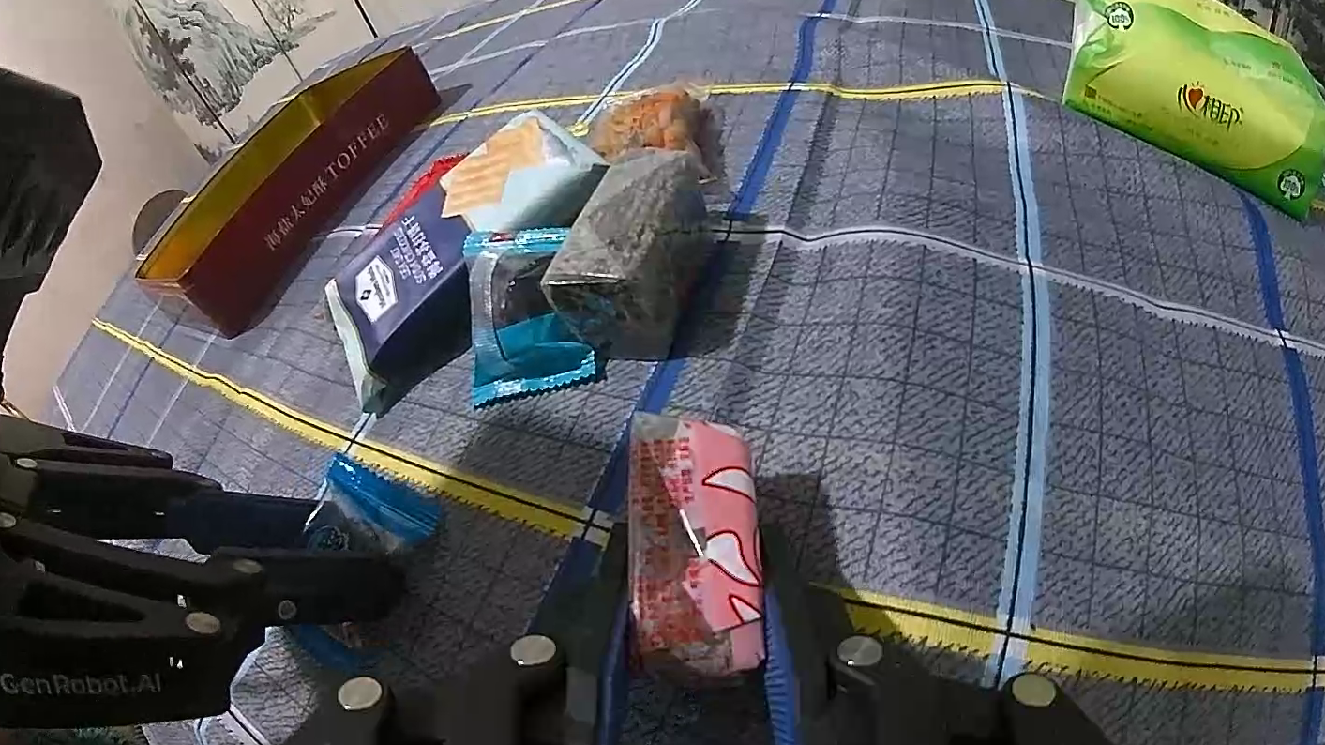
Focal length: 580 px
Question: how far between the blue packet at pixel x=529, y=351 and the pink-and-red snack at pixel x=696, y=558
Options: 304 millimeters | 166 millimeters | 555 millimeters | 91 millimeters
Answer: 91 millimeters

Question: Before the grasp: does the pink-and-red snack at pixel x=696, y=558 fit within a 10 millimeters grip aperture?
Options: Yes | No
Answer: No

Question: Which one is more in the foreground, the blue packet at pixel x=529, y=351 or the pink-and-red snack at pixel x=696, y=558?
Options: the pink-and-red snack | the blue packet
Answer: the pink-and-red snack

